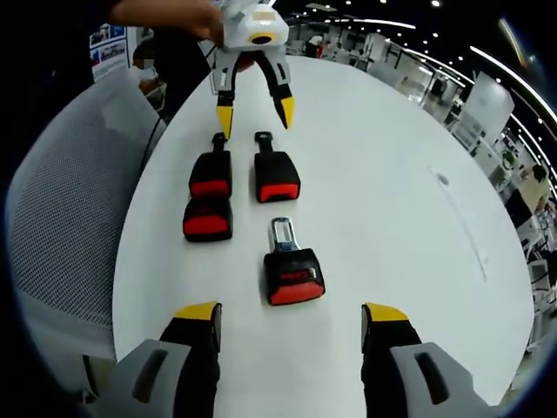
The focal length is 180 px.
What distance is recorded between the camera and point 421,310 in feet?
0.53

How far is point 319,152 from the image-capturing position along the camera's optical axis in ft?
0.97

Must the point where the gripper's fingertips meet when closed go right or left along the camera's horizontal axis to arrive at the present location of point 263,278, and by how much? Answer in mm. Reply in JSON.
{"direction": "left", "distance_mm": 25}

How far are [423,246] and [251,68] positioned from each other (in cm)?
94.2

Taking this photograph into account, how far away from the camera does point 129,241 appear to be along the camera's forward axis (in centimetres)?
17.3

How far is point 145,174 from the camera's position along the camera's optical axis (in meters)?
0.24

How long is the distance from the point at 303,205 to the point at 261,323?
5.75 inches

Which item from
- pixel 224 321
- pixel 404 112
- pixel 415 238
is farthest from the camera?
pixel 404 112

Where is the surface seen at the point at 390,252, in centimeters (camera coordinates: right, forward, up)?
(13.5, 20.4, -4.7)

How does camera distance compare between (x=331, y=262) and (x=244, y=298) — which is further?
(x=331, y=262)

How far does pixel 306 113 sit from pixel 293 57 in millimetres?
1128

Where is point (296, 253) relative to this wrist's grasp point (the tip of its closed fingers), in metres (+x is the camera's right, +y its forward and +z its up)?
(0.007, 0.042, 0.027)

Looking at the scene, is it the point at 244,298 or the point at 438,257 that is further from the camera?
the point at 438,257

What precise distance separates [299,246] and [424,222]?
8.60 inches

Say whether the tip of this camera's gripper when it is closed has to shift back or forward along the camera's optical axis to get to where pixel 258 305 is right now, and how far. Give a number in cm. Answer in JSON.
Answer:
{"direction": "forward", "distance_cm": 3.5}

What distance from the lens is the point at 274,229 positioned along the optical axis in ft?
0.66

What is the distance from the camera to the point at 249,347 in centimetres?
13.6

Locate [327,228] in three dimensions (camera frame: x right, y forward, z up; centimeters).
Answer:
(5.1, 21.5, -1.5)

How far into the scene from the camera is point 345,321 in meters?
0.16

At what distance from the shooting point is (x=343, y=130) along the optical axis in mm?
357

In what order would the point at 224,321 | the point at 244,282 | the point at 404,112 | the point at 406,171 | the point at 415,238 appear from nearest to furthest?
1. the point at 224,321
2. the point at 244,282
3. the point at 415,238
4. the point at 406,171
5. the point at 404,112

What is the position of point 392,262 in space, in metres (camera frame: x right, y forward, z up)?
(0.134, 0.197, -0.058)

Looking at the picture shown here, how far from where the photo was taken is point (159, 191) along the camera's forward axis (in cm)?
22.0

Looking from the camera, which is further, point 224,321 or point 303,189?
point 303,189

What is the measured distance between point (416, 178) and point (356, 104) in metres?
0.34

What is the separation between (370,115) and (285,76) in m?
0.35

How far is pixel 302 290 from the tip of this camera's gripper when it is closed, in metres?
0.03
